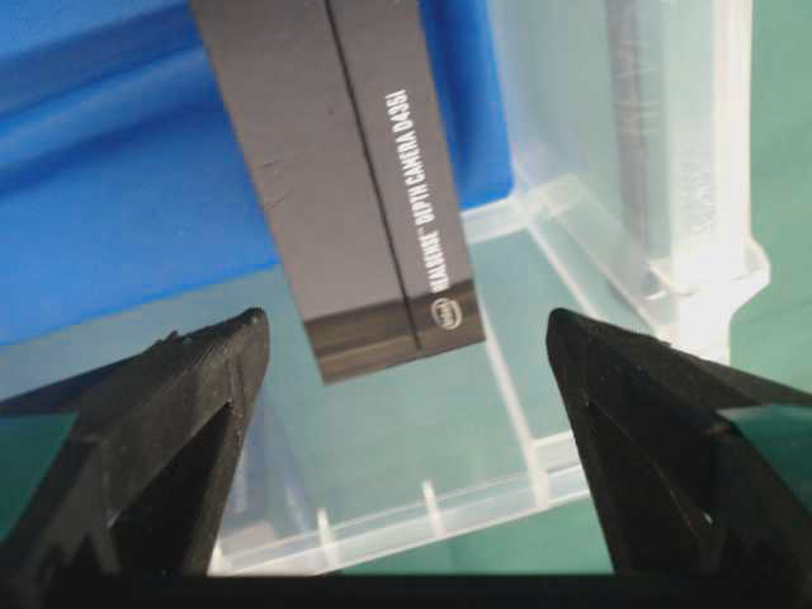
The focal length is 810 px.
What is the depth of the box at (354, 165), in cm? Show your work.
True span ≈ 5.2 cm
Opposite edges: (258, 193), (446, 140)
Span in the image = √((446 − 258)² + (193 − 140)²) = 195 px
Distance from the camera = focal length × true span ÷ span in the image = 810 × 5.2 ÷ 195 = 21.6 cm
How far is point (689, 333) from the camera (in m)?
0.208
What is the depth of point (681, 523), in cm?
11.8
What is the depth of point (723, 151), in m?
0.182
